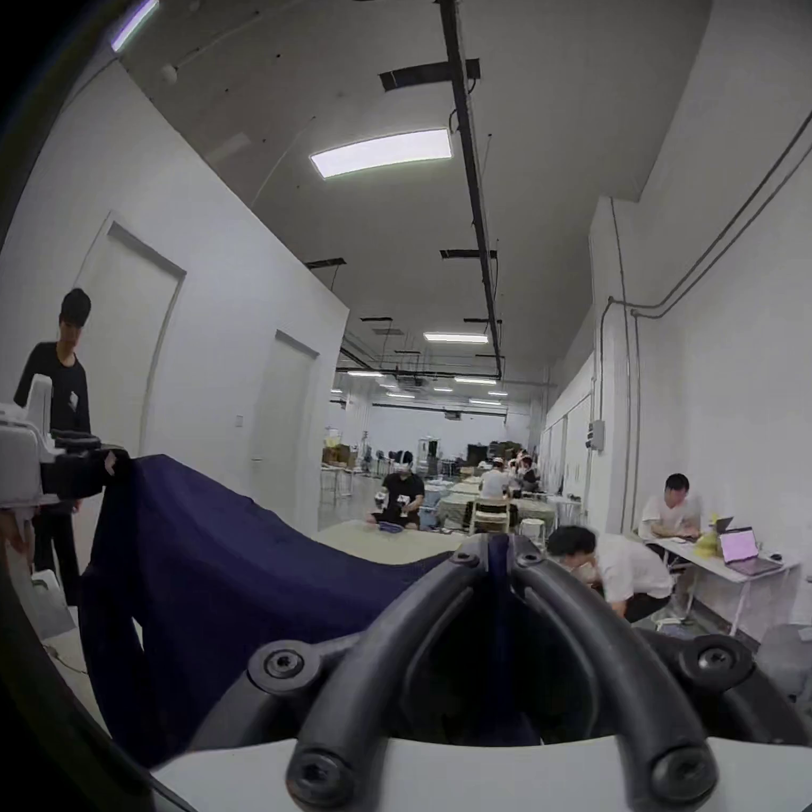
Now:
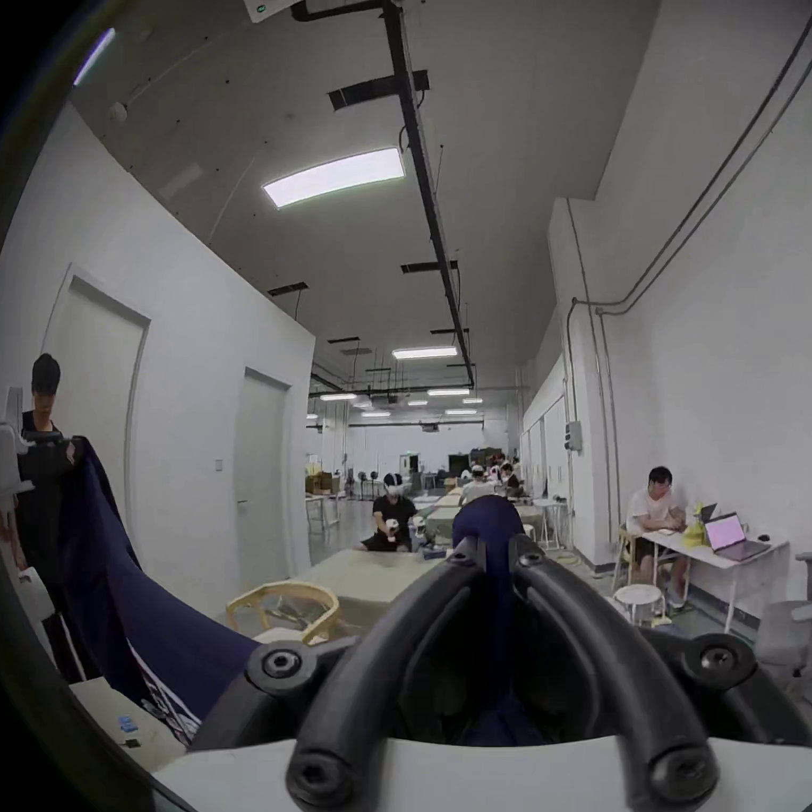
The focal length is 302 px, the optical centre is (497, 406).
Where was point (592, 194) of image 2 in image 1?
[637, 196]
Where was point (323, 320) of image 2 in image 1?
[357, 296]
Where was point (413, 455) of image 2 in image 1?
[433, 441]
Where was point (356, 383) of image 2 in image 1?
[384, 362]
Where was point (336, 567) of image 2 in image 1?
[344, 532]
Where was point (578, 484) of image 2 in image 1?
[595, 484]
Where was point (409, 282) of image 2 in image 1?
[446, 267]
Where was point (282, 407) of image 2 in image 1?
[308, 374]
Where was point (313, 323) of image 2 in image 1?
[347, 297]
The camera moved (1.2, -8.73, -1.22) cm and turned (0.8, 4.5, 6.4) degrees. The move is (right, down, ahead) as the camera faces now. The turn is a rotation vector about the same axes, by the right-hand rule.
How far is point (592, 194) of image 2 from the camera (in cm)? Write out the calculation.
In image 1: (637, 196)
Lens distortion: too large to triangulate
Depth by eye ≈ 392.4 cm
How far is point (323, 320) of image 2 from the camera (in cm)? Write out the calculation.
In image 1: (357, 296)
Lens distortion: too large to triangulate
Depth by eye ≈ 712.1 cm
